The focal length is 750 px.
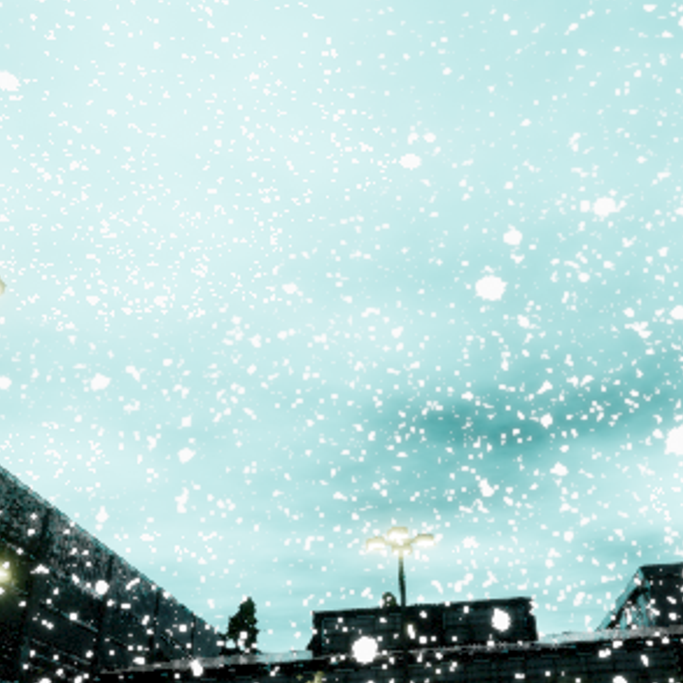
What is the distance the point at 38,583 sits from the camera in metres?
37.1

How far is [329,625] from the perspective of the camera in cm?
3834

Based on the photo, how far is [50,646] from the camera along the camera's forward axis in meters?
38.4

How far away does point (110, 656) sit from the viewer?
44.8m

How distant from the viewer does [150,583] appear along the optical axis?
50.9 meters

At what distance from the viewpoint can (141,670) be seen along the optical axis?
36560mm

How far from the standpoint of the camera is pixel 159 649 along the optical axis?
52302 millimetres

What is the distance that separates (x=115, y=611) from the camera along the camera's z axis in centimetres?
4586

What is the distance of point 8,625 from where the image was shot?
115ft
